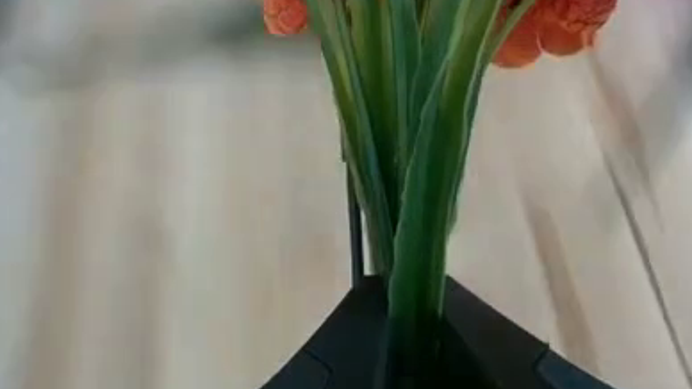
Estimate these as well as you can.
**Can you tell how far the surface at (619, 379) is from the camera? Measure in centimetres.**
22.7

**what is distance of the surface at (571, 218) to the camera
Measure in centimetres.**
26.4

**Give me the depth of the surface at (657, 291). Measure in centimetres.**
24.1

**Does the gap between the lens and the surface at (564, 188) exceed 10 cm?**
yes

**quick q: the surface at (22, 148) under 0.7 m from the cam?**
yes

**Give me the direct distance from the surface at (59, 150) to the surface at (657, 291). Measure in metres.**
0.316

